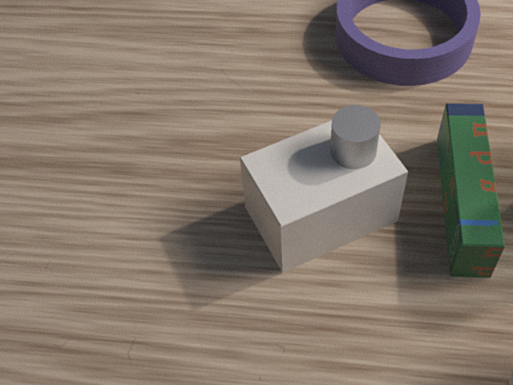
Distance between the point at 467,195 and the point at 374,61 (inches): 5
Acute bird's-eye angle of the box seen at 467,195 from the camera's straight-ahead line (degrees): 8
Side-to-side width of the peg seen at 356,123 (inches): 1
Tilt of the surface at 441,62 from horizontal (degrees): 90
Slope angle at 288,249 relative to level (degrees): 90
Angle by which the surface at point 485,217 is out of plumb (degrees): 90
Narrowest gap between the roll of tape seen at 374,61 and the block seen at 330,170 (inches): 3
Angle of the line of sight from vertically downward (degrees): 35
